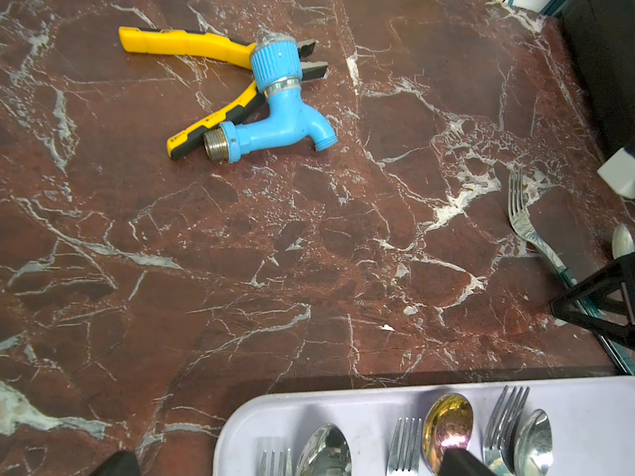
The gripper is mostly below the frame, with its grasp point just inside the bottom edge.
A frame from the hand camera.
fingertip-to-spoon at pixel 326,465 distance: 11.1cm
